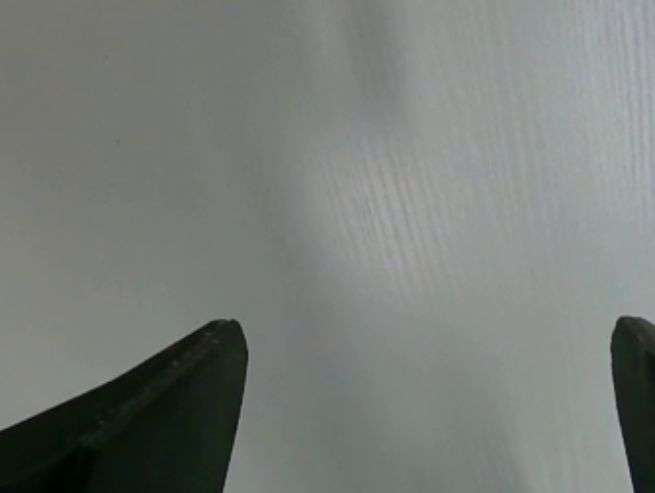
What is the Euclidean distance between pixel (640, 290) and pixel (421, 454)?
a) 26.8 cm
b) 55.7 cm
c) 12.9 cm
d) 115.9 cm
c
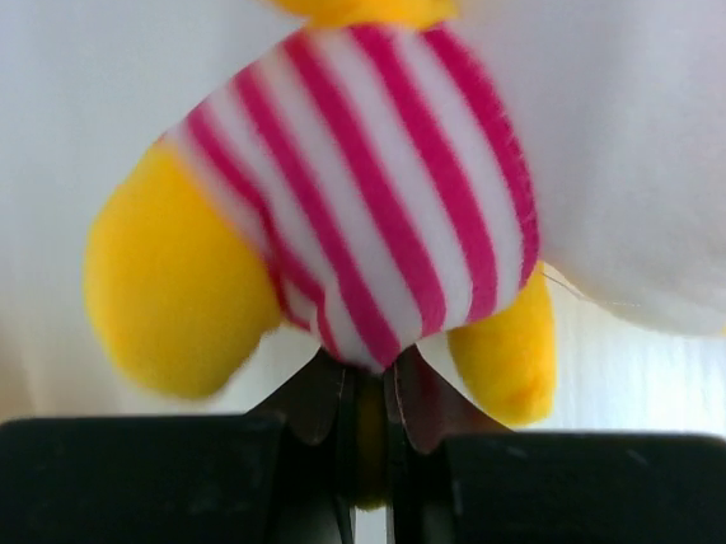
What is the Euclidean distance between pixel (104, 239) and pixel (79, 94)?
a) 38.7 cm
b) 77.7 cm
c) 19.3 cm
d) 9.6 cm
d
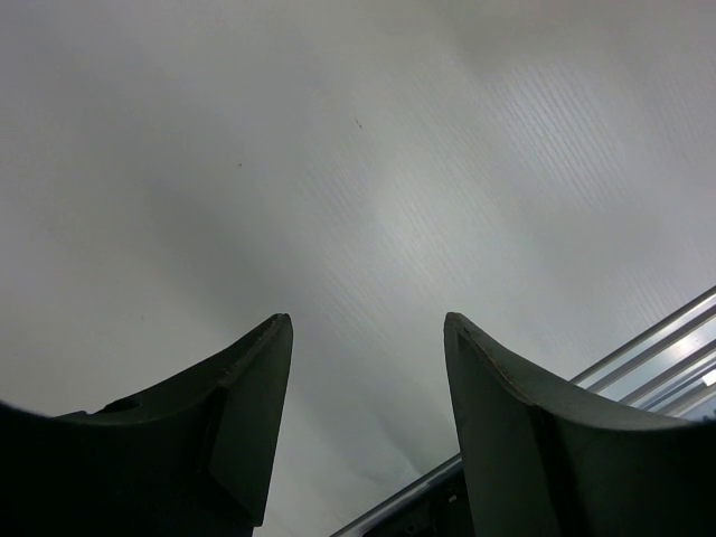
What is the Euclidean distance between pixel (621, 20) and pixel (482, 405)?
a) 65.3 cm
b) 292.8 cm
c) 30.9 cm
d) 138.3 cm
c
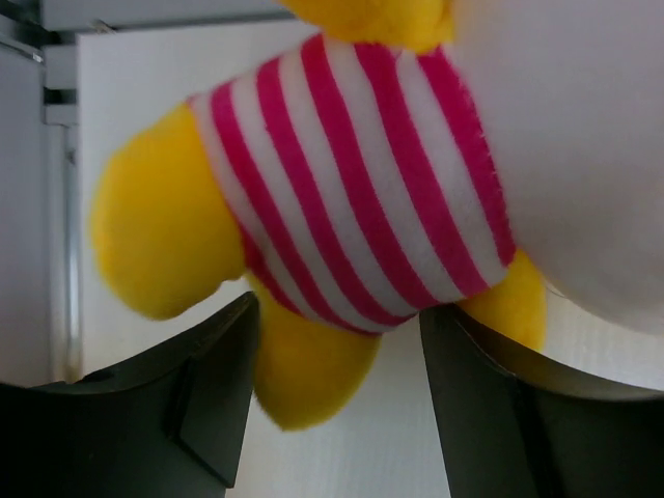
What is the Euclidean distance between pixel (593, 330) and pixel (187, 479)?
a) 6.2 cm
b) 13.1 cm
b
